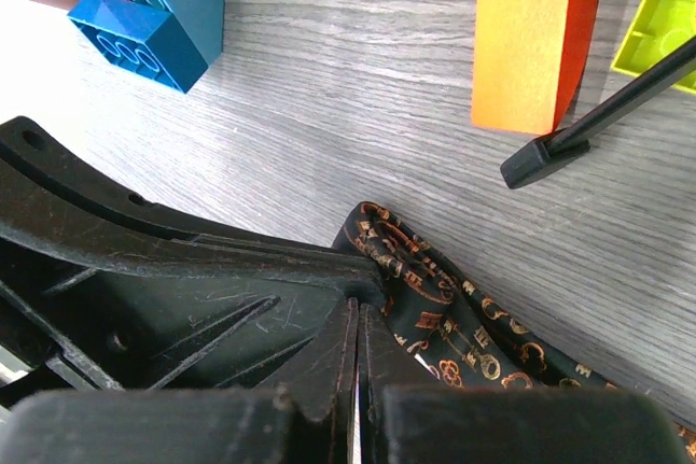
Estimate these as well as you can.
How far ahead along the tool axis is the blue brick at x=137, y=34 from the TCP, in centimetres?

about 12.4 cm

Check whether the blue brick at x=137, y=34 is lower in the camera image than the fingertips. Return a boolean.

false

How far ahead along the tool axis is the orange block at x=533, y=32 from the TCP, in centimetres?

about 2.8 cm

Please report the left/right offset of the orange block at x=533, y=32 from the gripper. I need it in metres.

0.042 m right

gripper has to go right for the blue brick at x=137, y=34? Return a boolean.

false

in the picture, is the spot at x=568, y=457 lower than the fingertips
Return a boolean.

true

